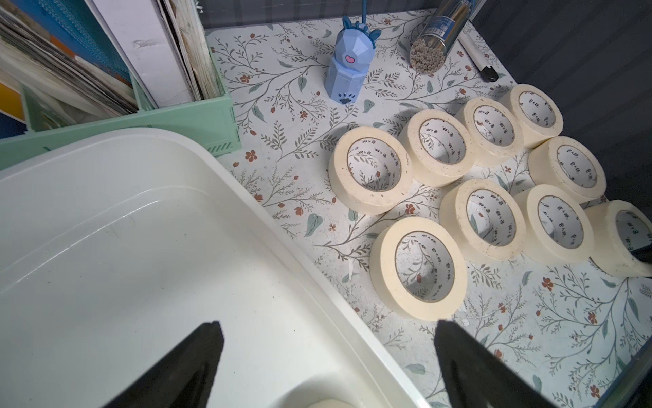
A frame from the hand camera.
If the gripper moved sideways into the blue toy, which side of the gripper, left or right, would trail behind the contact, as the camera sees it?
Left.
When the gripper slides sideways to push the cream art tape roll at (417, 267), which side of the gripper trails, right or left, from the camera's view?
Left.
To open up the sideways distance to the cream art tape roll, should the arm shift left or right as seen by the wrist camera?
Left.
When the gripper slides sideways to push the blue toy, which side of the gripper trails, right or left, from the camera's view?
Left.
